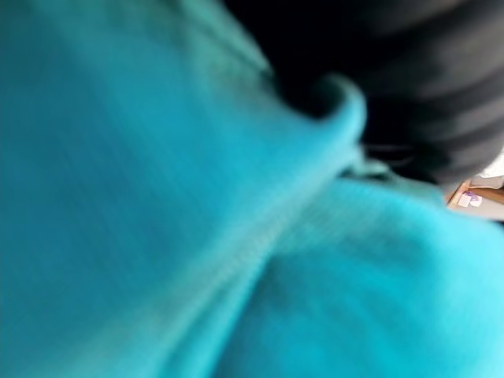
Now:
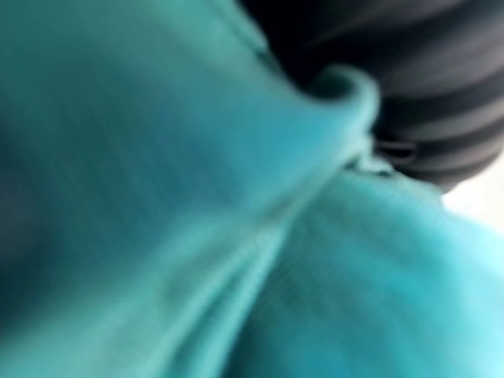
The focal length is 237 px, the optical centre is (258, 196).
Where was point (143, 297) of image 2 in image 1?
out of view
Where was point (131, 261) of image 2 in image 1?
out of view
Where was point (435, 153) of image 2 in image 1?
on the gripper
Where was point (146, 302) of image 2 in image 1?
out of view
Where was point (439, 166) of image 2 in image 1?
on the gripper
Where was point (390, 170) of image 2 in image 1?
on the gripper
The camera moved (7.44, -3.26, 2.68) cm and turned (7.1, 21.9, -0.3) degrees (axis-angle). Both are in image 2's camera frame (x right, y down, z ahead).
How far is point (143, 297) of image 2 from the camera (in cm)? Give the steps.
Match in image 1: out of view, so can't triangulate
Estimated depth ≈ 4.1 cm
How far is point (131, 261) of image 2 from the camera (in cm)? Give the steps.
Match in image 1: out of view, so can't triangulate
Estimated depth ≈ 4.0 cm
